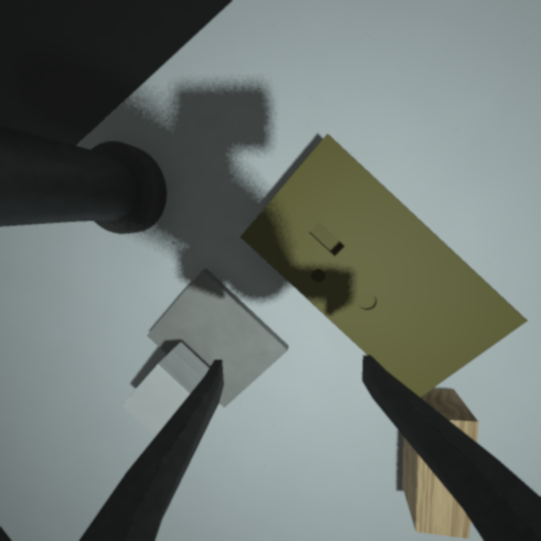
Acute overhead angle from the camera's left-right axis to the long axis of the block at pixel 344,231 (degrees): 42°
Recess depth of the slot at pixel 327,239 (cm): 1.6 centimeters
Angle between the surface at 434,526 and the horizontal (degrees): 0°
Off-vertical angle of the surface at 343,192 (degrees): 90°
